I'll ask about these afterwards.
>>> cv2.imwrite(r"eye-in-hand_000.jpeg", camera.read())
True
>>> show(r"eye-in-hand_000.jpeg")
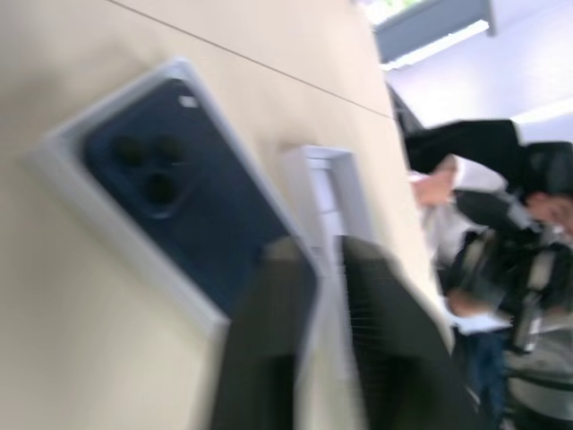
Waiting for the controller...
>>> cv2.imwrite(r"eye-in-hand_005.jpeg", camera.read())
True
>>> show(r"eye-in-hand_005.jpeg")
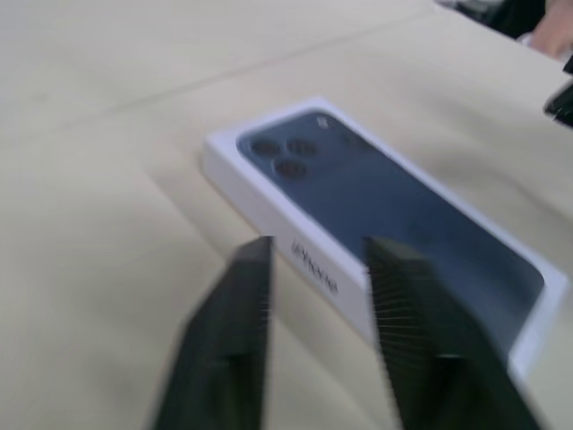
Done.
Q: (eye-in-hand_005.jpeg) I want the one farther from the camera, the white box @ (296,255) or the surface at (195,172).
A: the surface at (195,172)
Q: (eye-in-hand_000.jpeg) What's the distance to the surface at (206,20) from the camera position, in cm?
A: around 22 centimetres
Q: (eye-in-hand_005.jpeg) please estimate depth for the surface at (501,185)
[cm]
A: around 25 centimetres
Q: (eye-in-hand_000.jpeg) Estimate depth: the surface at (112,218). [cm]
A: around 14 centimetres
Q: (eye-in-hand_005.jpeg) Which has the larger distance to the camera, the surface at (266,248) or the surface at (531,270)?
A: the surface at (531,270)
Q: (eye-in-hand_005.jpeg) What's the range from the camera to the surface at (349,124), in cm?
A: around 22 centimetres
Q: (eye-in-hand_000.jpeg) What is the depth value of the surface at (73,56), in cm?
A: around 14 centimetres
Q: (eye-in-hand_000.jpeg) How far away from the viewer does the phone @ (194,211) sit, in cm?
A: around 16 centimetres
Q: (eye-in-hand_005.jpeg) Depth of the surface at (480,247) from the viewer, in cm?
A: around 17 centimetres
